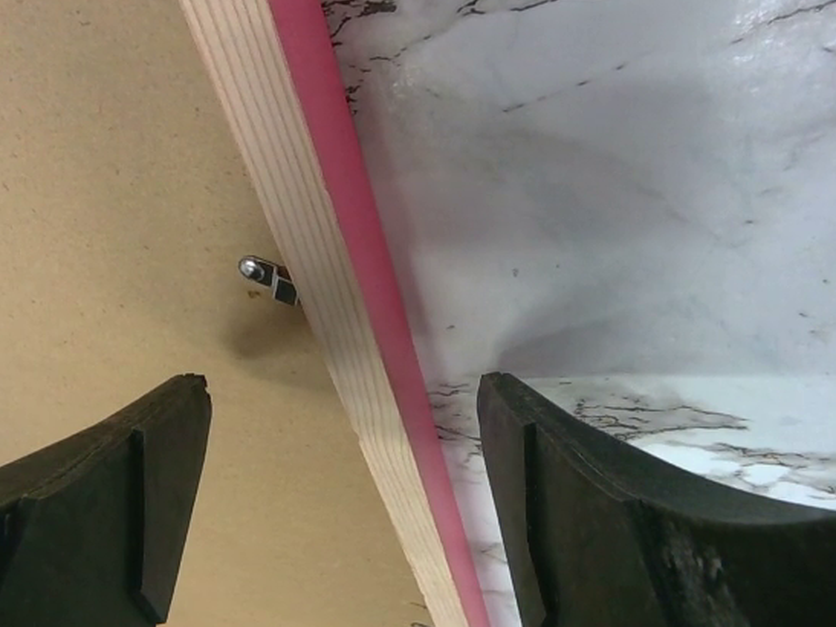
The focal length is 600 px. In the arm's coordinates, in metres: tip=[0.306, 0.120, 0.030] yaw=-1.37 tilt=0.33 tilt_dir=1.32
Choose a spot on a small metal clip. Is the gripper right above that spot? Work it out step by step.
Small metal clip: at (257, 269)
Where the gripper would land: (343, 386)
Offset right in the picture ~ -0.025 m
Offset up in the picture ~ 0.022 m
Picture right, in the arm's axes = (cos(yaw), sin(yaw)) = (cos(-1.37), sin(-1.37)) = (0.199, -0.980)
Picture up, in the arm's axes = (-sin(yaw), cos(yaw)) = (0.980, 0.199)
Move = offset right * picture right + offset up * picture up = -0.025 * (0.199, -0.980) + 0.022 * (0.980, 0.199) = (0.017, 0.029) m
Target = tip + move = (0.306, 0.120) + (0.017, 0.029) = (0.323, 0.149) m
Length of the move = sqrt(0.017**2 + 0.029**2) = 0.034 m
Lined up (within 0.02 m)? 0.034 >= 0.02, so no
